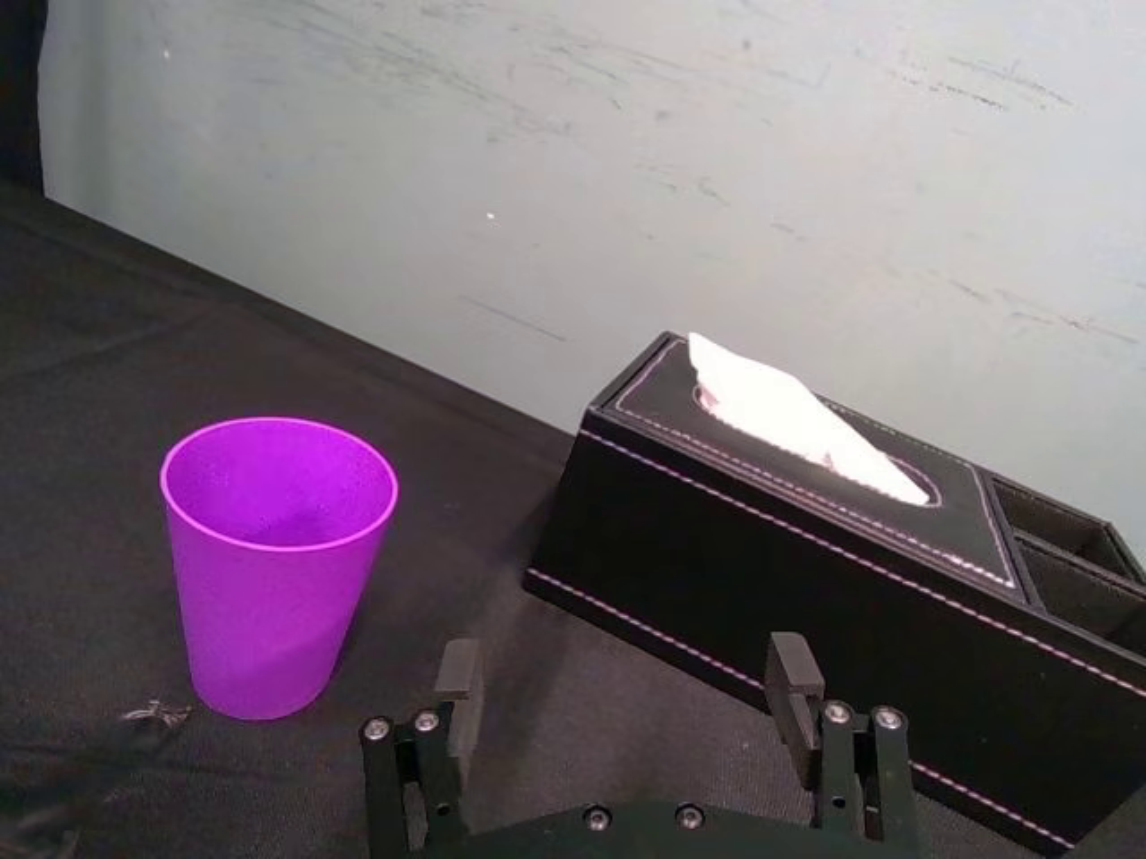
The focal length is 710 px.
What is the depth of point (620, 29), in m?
0.584
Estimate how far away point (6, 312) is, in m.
0.374
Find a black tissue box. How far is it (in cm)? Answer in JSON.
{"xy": [806, 557], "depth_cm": 26.0}
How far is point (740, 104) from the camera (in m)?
0.574
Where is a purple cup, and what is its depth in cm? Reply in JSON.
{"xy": [278, 564], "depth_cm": 18.0}
